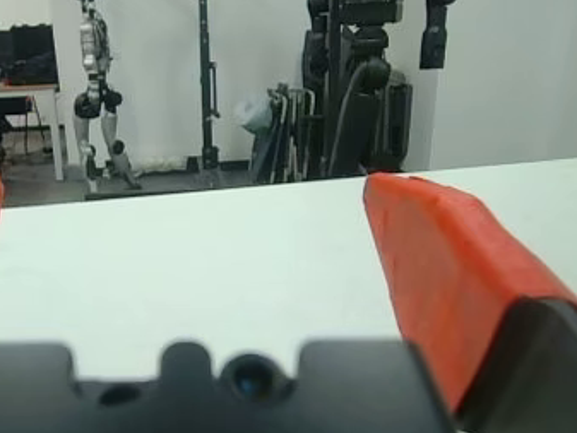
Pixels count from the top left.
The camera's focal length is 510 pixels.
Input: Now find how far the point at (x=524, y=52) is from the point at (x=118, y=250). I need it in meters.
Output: 2.748 meters
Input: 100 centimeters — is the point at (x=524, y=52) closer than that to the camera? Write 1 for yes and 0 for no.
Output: 0
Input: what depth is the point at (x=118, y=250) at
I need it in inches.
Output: 19.0 inches
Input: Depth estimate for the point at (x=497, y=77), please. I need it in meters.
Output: 2.801 meters
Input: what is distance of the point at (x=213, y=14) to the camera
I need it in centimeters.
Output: 337.2 centimeters
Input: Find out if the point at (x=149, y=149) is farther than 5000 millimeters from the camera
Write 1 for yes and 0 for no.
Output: 0
